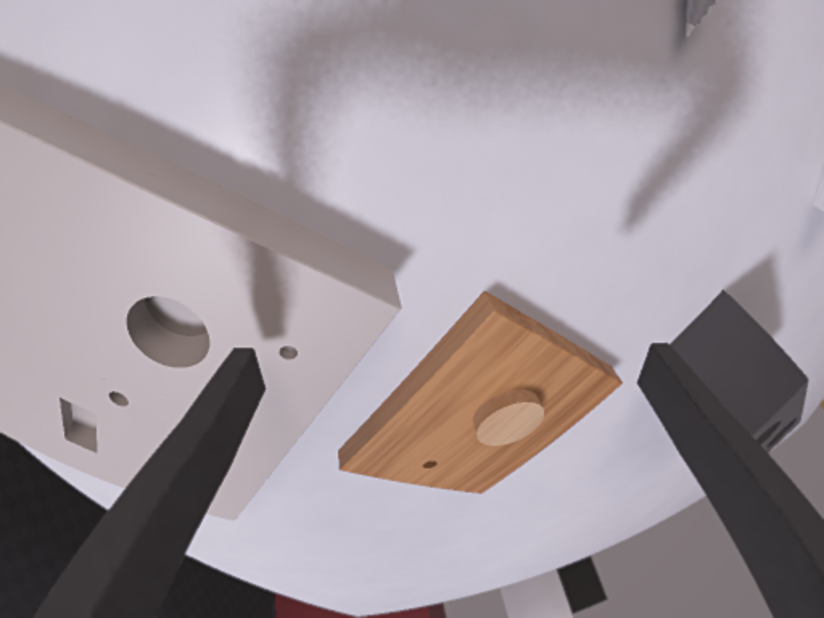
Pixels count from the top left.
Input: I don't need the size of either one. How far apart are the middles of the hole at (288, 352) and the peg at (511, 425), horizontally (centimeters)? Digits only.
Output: 10.7
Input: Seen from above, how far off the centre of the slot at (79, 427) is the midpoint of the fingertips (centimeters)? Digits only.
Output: 17.1
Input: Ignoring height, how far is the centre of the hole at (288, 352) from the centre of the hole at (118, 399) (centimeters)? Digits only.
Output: 8.0
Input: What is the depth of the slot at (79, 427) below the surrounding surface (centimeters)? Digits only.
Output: 1.2
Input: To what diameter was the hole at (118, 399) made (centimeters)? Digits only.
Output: 0.9
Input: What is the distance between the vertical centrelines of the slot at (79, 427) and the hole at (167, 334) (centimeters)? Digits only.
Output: 9.1
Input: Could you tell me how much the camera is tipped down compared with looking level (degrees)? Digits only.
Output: 51
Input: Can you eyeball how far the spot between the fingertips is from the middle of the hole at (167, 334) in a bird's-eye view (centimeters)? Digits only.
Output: 8.8
